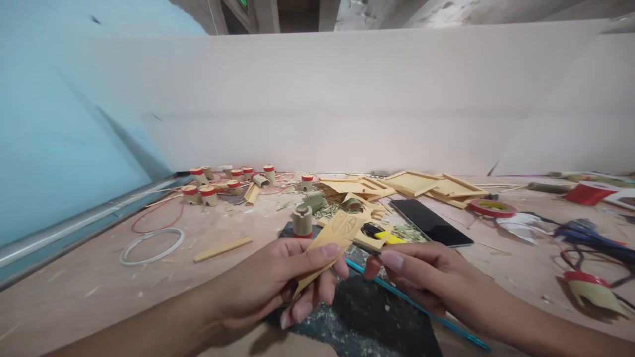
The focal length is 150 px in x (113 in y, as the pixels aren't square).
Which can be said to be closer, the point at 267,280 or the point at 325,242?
the point at 267,280

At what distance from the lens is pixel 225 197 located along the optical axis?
444mm

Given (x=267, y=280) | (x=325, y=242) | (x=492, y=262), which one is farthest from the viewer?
(x=492, y=262)

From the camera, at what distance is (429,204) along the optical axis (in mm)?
408

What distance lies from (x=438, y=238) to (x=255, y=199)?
0.979 m

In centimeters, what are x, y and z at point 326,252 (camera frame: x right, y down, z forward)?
(1.2, 9.8, 15.2)

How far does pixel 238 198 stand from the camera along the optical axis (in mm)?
435

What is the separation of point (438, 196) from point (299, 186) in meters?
0.397

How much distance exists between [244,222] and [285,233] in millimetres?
104

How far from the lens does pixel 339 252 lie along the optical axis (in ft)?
0.501

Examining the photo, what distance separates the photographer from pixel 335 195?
444mm

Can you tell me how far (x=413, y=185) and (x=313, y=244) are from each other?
40.5 cm

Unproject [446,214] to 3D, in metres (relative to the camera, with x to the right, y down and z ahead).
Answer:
(0.314, 0.115, 0.365)

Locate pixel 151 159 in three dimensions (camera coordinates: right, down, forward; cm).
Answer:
(-72.5, -11.4, 68.3)

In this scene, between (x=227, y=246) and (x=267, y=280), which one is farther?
(x=227, y=246)

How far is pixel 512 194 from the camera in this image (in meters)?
0.468

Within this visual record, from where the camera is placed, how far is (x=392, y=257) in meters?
0.140

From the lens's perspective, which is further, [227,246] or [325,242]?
[227,246]

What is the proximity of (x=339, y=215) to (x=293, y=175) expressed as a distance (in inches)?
16.79

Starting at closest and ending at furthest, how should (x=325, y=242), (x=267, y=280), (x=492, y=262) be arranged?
(x=267, y=280)
(x=325, y=242)
(x=492, y=262)

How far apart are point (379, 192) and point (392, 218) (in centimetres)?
8.8

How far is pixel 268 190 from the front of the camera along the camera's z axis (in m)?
0.478

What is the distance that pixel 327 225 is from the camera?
0.179 metres
